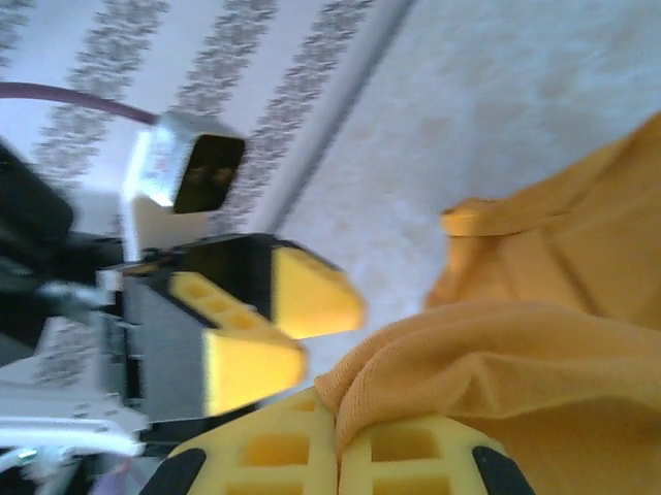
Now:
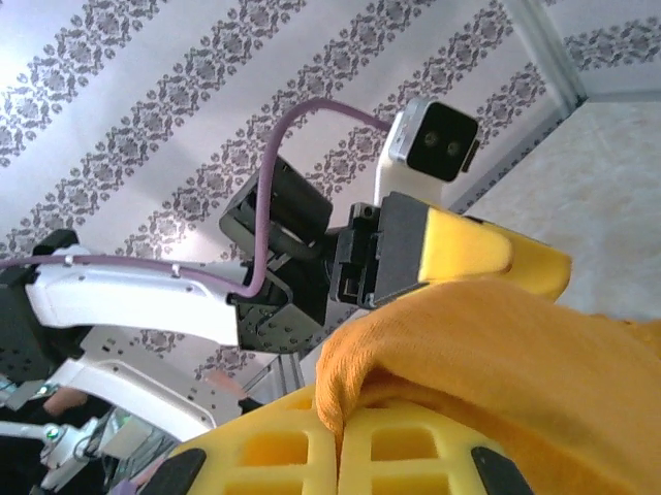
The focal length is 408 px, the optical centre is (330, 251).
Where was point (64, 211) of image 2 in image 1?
out of view
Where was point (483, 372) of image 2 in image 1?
moved
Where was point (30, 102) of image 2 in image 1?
out of view
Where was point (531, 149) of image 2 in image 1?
[401, 25]
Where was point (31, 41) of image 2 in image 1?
out of view
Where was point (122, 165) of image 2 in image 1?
out of view
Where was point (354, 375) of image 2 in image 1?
moved
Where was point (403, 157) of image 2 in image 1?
moved
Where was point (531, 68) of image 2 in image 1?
out of view
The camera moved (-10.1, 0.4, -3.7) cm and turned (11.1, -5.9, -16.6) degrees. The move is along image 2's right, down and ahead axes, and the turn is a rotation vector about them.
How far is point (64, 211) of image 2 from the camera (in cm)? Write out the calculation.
Same point in image 1: out of view, so can't triangulate
Estimated depth: about 67.1 cm
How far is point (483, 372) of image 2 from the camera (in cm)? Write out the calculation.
Same point in image 1: it moved, so can't triangulate
Estimated depth: about 7.9 cm
